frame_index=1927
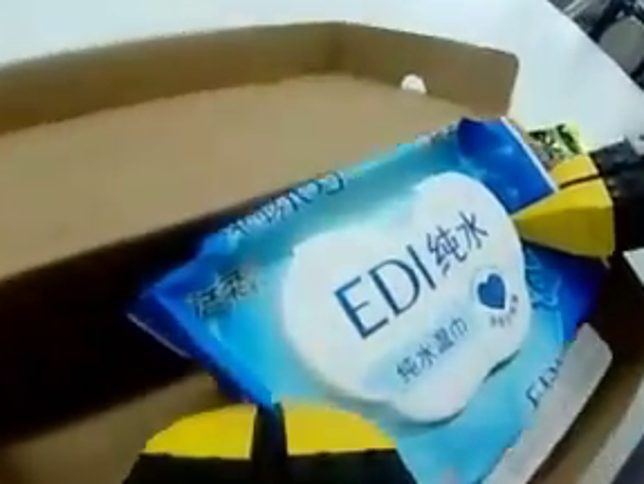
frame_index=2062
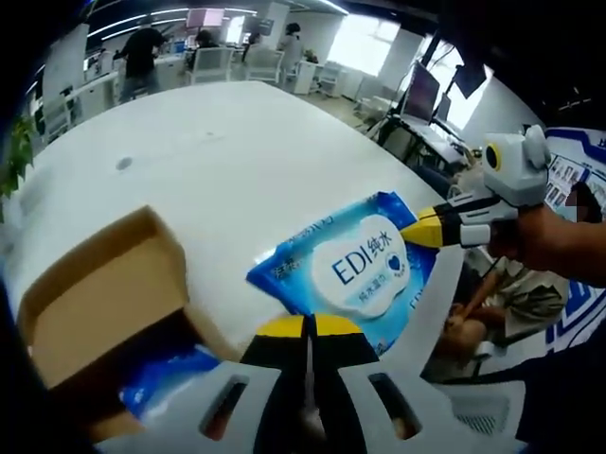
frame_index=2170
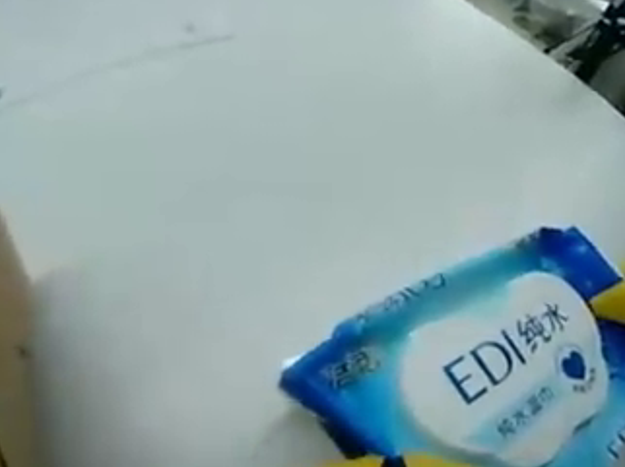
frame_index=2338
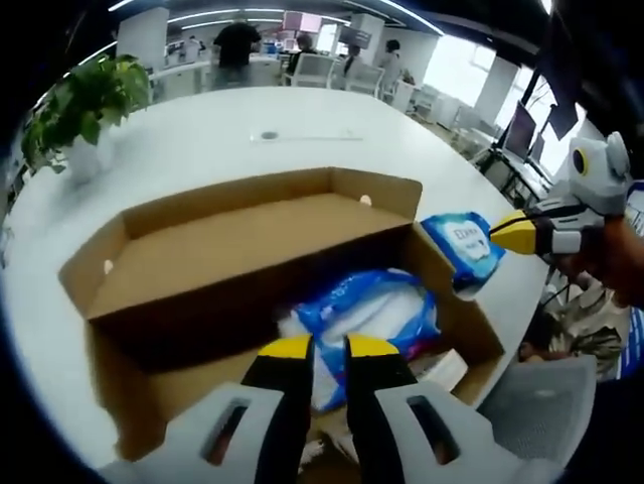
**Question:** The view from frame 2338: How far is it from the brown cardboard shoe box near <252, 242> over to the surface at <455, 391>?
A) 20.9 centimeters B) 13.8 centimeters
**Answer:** A)

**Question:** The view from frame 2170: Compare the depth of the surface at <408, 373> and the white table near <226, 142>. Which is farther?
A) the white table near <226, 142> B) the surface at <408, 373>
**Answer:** A)

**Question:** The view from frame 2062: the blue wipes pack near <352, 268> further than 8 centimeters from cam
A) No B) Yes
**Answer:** B)

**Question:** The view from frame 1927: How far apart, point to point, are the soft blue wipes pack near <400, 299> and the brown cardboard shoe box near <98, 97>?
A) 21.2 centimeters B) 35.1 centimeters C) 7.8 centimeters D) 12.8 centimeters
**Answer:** A)

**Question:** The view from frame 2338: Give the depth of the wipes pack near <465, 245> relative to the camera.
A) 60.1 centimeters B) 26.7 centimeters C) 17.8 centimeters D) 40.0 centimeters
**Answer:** B)

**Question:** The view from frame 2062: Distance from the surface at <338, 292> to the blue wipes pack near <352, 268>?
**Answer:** 2.3 centimeters

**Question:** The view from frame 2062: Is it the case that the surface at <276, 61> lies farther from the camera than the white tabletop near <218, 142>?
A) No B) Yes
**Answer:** B)

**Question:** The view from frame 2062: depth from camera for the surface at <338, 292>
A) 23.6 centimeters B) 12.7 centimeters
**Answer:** B)

